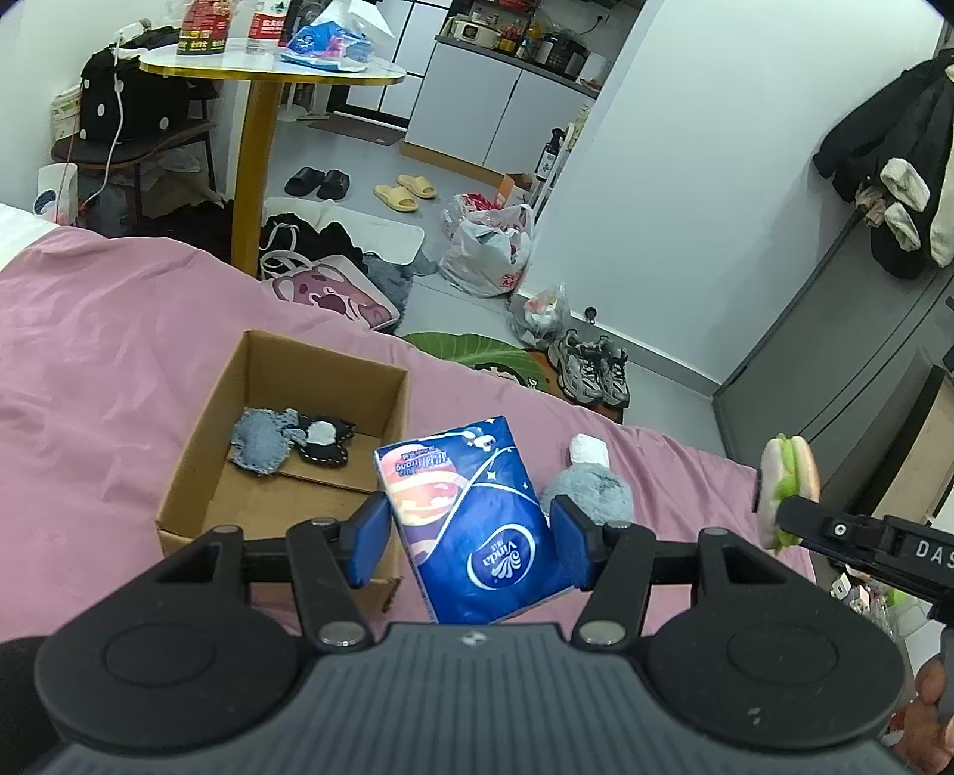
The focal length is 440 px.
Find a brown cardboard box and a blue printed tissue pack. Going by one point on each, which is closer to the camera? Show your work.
Brown cardboard box: pixel (269, 372), depth: about 36.7 cm
Blue printed tissue pack: pixel (471, 523), depth: about 13.7 cm
Depths: 13.7 < 36.7
Answer: blue printed tissue pack
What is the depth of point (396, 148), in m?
2.313
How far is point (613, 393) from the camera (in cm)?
127.7
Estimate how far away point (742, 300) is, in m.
1.317
